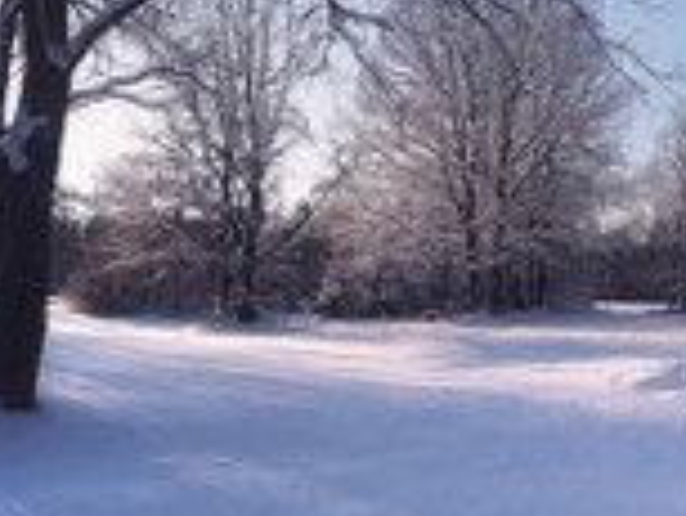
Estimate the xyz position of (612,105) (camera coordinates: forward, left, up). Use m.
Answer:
(41.61, -7.47, 4.27)

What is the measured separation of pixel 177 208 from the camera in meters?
40.7

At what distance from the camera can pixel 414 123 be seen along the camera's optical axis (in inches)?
1570

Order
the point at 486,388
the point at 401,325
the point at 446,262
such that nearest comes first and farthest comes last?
the point at 486,388, the point at 401,325, the point at 446,262

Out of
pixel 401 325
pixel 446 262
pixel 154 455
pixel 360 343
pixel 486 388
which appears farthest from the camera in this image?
pixel 446 262

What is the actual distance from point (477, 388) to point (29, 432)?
178 inches

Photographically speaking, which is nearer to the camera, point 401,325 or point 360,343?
point 360,343

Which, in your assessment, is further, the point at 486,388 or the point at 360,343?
the point at 360,343

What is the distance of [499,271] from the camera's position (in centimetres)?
4225

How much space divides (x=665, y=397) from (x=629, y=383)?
6.78 ft

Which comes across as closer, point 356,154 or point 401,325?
point 401,325

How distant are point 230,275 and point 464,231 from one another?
19.1ft

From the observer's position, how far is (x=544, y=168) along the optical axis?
40.1 meters

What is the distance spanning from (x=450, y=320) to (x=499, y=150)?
525cm

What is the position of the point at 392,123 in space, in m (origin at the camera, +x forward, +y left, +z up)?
(40.67, -1.37, 3.58)

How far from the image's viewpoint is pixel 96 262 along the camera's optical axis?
48220 millimetres

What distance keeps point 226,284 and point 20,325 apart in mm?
27774

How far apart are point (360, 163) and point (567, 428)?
3062 cm

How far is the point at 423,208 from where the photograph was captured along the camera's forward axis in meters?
40.0

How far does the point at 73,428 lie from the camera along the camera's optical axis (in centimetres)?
1155

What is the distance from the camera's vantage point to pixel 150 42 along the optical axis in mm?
15655

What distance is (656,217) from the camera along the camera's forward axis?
179ft

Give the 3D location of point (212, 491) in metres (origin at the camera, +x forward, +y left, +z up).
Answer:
(9.52, 0.70, -1.38)
